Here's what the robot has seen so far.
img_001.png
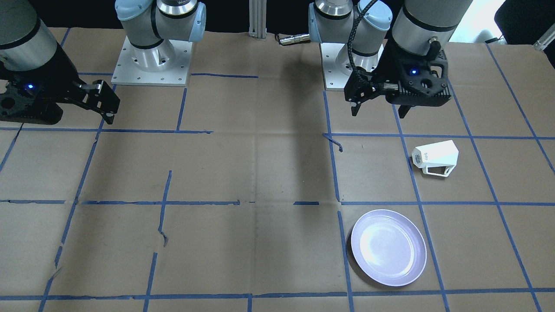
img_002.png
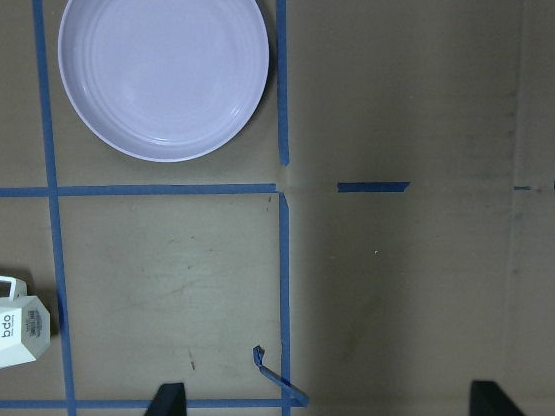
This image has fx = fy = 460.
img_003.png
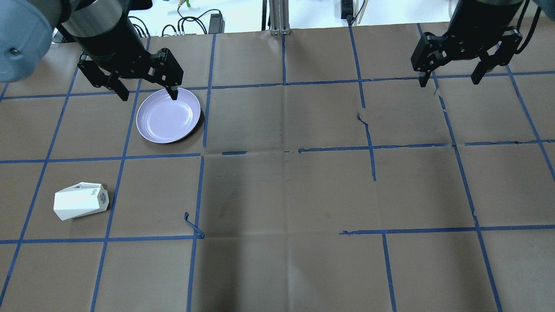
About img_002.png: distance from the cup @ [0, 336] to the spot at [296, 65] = 15.2 inches.
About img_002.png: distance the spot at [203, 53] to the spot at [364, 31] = 6.3 inches.
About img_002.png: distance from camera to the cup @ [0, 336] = 17.5 inches.
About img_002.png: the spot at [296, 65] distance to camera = 18.2 inches.
